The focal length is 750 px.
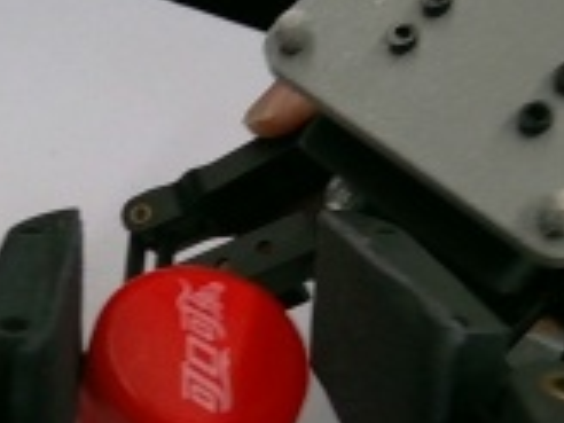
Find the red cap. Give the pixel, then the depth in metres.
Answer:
(194, 386), 0.092 metres

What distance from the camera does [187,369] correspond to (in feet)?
0.31

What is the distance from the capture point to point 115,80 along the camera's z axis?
448 mm

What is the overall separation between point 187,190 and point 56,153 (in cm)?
23.3

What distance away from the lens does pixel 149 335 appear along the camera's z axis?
3.79 inches

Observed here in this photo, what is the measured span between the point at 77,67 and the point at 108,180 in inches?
3.90

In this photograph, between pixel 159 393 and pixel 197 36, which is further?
pixel 197 36

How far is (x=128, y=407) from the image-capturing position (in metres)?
0.09

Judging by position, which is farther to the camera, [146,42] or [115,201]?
[146,42]

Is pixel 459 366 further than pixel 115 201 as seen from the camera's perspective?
No

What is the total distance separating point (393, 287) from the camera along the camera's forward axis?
3.62 inches

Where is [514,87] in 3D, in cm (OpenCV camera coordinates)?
(3.4, -1.8, 12.1)

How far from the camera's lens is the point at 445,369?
82 mm

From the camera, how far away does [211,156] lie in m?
0.42

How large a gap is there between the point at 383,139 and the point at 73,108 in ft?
1.08

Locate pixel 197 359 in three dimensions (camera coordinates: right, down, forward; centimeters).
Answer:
(-1.1, 1.9, 9.5)

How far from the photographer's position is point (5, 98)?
409mm

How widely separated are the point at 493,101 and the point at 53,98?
345 mm
